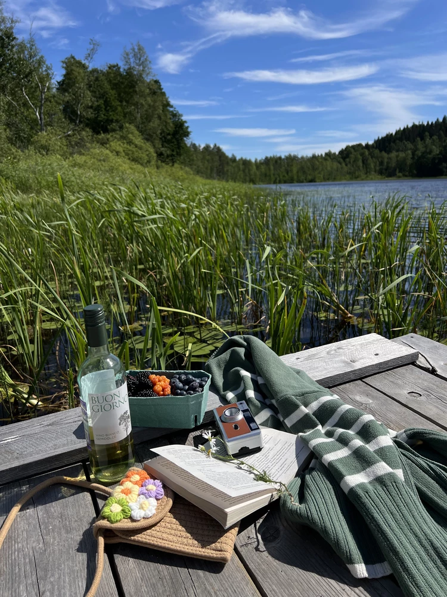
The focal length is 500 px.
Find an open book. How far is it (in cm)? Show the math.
Position in the image: (230, 477)
Opposite edges: (149, 473), (306, 463)
Size in the image = sqrt((306 - 149)**2 + (473 - 463)**2) = 157 px
True size ~ 24.1 cm
Depth = focal length * true size / size in the image = 500 * 24.1 / 157 = 76.8 cm
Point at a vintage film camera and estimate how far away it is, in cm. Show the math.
Position in the image: (238, 428)
Opposite edges: (226, 405), (250, 453)
Size in the image = sqrt((250 - 226)**2 + (453 - 405)**2) = 54 px
True size ~ 9.0 cm
Depth = focal length * true size / size in the image = 500 * 9.0 / 54 = 83.3 cm
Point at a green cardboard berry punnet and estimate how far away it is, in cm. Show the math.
Position in the image: (170, 405)
Opposite edges: (130, 412), (207, 399)
Size in the image = sqrt((207 - 130)**2 + (412 - 399)**2) = 78 px
True size ~ 13.9 cm
Depth = focal length * true size / size in the image = 500 * 13.9 / 78 = 89.1 cm
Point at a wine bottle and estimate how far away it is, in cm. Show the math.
Position in the image: (105, 403)
Opposite edges: (93, 304), (114, 482)
Size in the image = sqrt((114 - 93)**2 + (482 - 304)**2) = 179 px
True size ~ 27.6 cm
Depth = focal length * true size / size in the image = 500 * 27.6 / 179 = 77.1 cm
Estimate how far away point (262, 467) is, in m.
0.80
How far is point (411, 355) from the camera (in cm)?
121.7
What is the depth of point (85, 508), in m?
0.77
